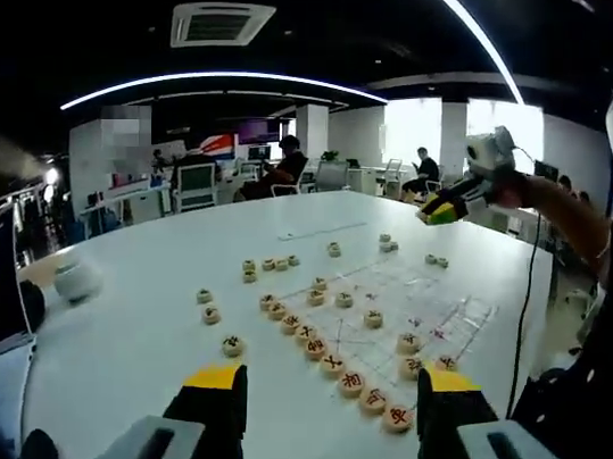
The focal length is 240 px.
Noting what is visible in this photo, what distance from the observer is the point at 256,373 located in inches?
8.53

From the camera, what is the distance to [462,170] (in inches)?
156.13

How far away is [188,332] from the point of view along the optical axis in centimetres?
27.4

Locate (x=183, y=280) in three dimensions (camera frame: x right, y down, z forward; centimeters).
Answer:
(-23.7, 8.9, 41.0)

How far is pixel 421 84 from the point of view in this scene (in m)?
3.71

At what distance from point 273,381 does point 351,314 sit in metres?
0.15

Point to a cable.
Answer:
(521, 319)

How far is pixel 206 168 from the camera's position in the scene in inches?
98.11

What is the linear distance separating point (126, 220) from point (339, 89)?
4.78 meters

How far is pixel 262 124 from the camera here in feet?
10.08

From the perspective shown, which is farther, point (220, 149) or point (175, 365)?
point (220, 149)

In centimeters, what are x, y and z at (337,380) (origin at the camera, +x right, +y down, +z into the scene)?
(2.9, 15.1, 20.5)

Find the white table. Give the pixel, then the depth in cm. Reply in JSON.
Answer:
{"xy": [137, 342], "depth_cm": 24.2}

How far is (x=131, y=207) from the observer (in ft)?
8.00

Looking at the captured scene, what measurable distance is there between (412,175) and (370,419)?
516.0 cm

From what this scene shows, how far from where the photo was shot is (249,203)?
1.06 meters

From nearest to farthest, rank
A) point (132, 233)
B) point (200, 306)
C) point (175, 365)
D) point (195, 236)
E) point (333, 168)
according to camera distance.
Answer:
point (175, 365) < point (200, 306) < point (195, 236) < point (132, 233) < point (333, 168)

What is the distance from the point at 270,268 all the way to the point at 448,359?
1.120 ft

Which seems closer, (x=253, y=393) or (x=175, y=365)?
(x=253, y=393)

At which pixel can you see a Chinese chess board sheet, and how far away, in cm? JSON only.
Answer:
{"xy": [422, 309], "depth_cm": 31.3}
